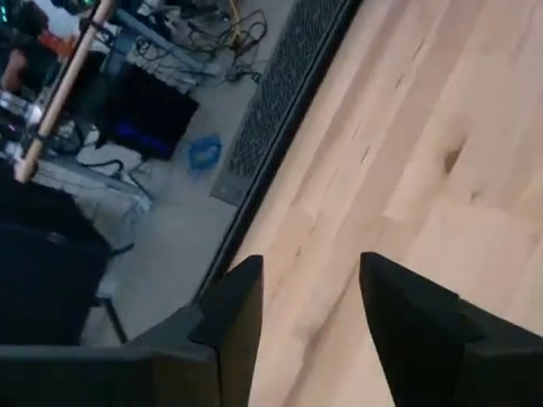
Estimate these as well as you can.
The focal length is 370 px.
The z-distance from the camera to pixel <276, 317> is 41.6 cm.
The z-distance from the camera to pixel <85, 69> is 227.8 cm.
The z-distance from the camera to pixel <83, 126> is 232.9 cm.
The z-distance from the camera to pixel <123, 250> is 264.7 cm.
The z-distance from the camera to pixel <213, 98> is 245.8 cm.
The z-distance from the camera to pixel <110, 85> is 232.4 cm.
